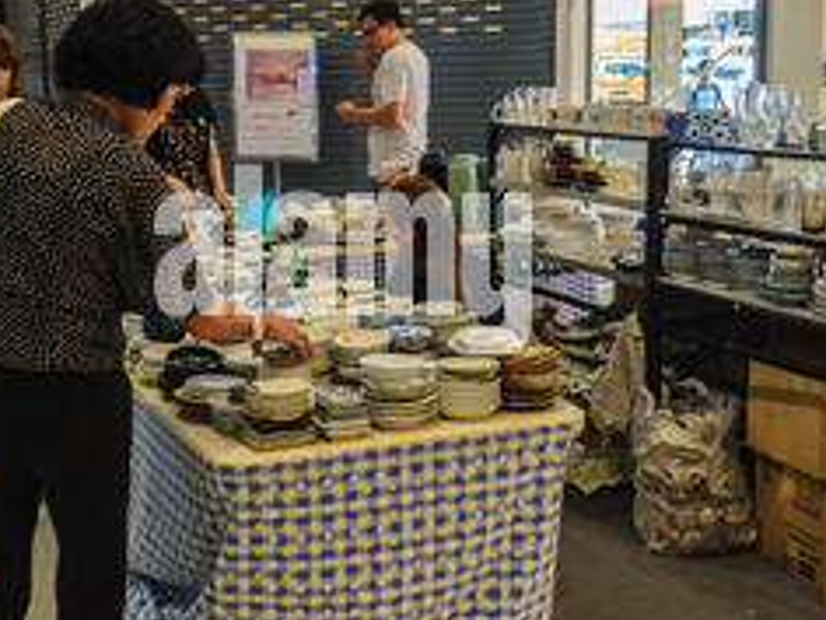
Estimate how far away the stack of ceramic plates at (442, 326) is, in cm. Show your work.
Endpoints: (414, 319), (478, 319)
Actual size: about 16.9 cm
Size in pixels = 478 - 414 = 64 px
Focal length: about 1230 px
Depth = focal length * actual size / size in pixels = 1230 * 16.9 / 64 = 324.8 cm
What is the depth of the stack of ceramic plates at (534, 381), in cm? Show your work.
Endpoints: (529, 345), (529, 410)
Actual size: about 14.6 cm
Size in pixels = 410 - 345 = 65 px
Depth = focal length * actual size / size in pixels = 1230 * 14.6 / 65 = 276.3 cm
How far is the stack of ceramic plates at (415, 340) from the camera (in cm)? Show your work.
Endpoints: (389, 339), (437, 339)
Actual size: about 11.6 cm
Size in pixels = 437 - 389 = 48 px
Depth = focal length * actual size / size in pixels = 1230 * 11.6 / 48 = 297.2 cm
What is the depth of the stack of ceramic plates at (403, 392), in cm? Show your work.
Endpoints: (362, 391), (437, 391)
Actual size: about 16.0 cm
Size in pixels = 437 - 362 = 75 px
Depth = focal length * actual size / size in pixels = 1230 * 16.0 / 75 = 262.4 cm
